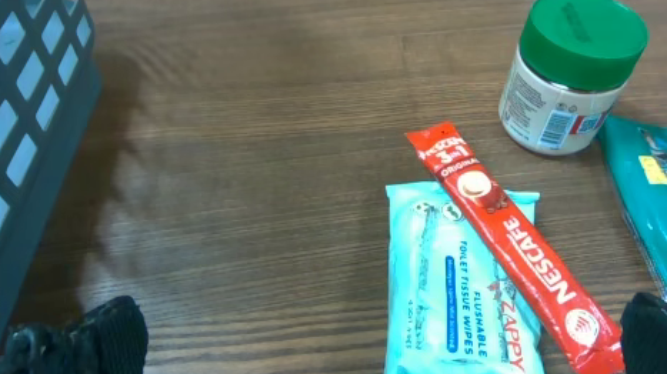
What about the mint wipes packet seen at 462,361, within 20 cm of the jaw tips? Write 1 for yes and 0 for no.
1
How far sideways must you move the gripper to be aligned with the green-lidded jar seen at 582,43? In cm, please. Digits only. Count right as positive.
10.5
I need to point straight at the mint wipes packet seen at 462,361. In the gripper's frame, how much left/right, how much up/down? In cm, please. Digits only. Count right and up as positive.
3.2, -8.6
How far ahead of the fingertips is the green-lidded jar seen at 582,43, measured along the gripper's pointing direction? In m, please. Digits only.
0.178
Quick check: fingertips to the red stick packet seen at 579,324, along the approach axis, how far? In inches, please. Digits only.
3.0
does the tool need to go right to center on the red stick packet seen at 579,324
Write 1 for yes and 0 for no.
1
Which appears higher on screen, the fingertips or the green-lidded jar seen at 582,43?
the green-lidded jar seen at 582,43
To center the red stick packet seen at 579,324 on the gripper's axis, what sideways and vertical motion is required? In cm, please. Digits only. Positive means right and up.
8.4, -8.1
